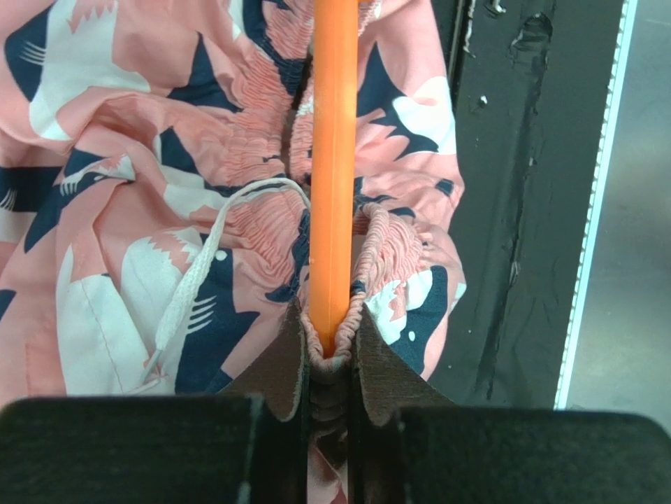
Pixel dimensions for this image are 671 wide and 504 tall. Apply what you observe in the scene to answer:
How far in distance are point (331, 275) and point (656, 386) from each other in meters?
0.373

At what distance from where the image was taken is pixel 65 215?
19.0cm

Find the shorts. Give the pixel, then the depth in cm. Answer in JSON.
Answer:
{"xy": [92, 210], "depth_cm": 18.7}

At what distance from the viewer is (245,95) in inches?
9.25

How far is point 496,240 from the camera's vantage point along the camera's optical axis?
1.065 ft

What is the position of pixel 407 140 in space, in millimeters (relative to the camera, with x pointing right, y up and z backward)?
(43, 66, -269)

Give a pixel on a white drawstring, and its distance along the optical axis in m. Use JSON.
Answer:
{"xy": [198, 278], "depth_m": 0.168}

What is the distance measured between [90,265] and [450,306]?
0.140m

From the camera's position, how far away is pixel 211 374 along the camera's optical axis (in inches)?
6.33

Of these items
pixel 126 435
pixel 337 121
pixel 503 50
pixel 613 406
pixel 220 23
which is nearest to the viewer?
pixel 126 435

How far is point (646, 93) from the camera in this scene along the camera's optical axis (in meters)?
0.340

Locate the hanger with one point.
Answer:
(332, 158)

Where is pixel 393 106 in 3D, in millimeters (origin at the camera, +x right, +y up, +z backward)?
(34, 85, -266)

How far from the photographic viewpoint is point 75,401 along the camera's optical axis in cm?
3.4

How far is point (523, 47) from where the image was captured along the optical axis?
319 millimetres

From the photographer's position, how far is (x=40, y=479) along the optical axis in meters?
0.030

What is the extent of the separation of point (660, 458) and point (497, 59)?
0.334 meters

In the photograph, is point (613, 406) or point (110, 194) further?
point (613, 406)

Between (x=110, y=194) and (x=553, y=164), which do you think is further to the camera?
(x=553, y=164)

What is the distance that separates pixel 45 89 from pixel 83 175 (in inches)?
1.59
